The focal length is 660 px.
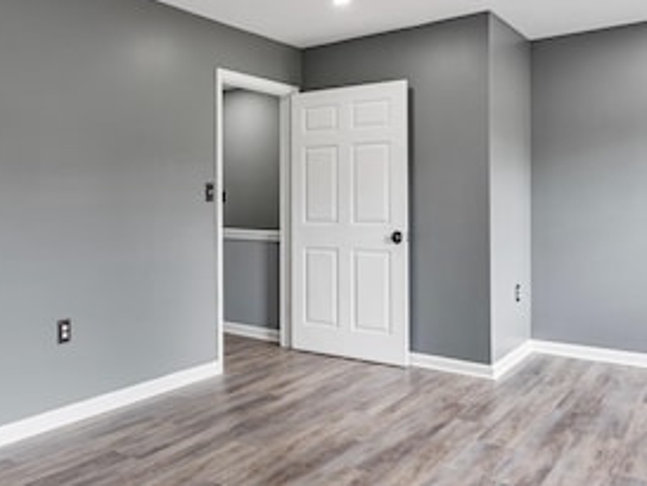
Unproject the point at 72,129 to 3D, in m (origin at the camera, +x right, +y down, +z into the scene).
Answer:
(-1.34, -0.61, 3.31)

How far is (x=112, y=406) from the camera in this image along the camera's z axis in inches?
142

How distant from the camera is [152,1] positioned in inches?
153

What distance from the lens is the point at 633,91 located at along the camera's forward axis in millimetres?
5231

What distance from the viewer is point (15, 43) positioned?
298 centimetres

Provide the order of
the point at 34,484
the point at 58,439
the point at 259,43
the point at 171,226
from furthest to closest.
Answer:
the point at 259,43, the point at 171,226, the point at 58,439, the point at 34,484

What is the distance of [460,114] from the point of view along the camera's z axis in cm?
474

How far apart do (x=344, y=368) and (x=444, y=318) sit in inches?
29.9

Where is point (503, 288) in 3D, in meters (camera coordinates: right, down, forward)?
(1.17, 0.31, 4.95)

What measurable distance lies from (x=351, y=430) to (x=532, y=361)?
2.21 meters

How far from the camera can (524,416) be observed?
3996 mm

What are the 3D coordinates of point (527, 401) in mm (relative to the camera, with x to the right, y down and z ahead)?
(1135, 933, 4275)

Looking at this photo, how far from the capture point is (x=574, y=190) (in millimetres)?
5448

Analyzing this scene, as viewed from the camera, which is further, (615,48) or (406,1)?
(615,48)

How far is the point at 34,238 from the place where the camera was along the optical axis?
311 centimetres

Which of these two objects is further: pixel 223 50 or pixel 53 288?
pixel 223 50

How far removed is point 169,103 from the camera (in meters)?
4.01

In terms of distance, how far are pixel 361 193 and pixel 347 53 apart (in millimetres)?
1099

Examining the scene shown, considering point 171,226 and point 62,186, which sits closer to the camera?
point 62,186

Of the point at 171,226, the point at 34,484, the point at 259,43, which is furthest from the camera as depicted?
the point at 259,43

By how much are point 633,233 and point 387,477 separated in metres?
3.13

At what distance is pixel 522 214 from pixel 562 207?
1.02ft

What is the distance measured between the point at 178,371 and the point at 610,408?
2501 mm
